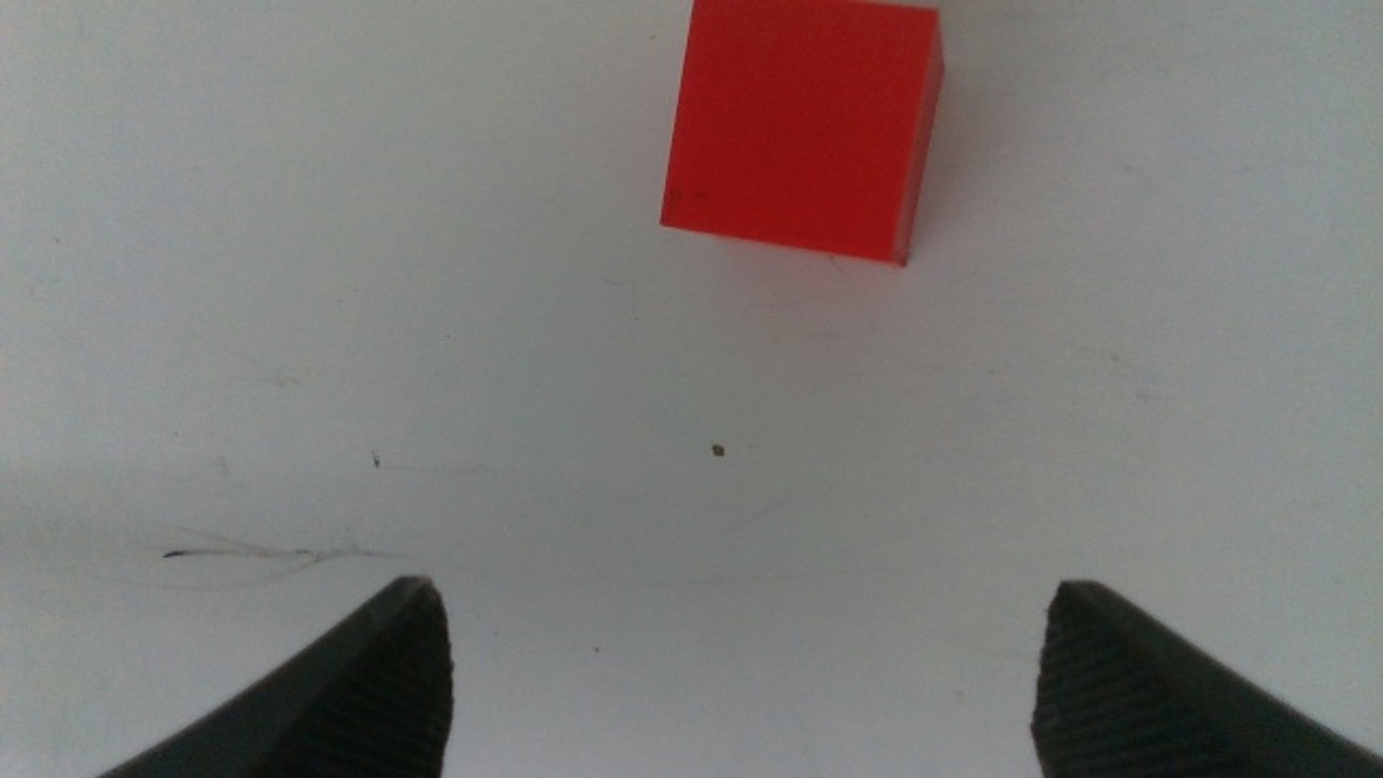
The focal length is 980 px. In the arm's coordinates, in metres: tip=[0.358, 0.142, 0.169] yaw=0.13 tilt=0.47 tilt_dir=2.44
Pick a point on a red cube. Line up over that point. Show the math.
Red cube: at (809, 72)
Going straight down, the gripper lands at: (898, 500)
Gap right in the picture ≈ -0.012 m
Gap up in the picture ≈ 0.095 m
Picture right, in the arm's axes = (cos(yaw), sin(yaw)) = (cos(0.13), sin(0.13)) = (0.992, 0.130)
Picture up, in the arm's axes = (-sin(yaw), cos(yaw)) = (-0.130, 0.992)
Move = gap right * picture right + gap up * picture up = -0.012 * (0.992, 0.130) + 0.095 * (-0.130, 0.992) = (-0.024, 0.093) m
New position = tip + move = (0.358, 0.142) + (-0.024, 0.093) = (0.334, 0.235) m
Distance to move = sqrt((-0.024)^2 + 0.093^2) = 0.096 m
Lined up already (within 0.02 m)? 0.096 >= 0.02, so no
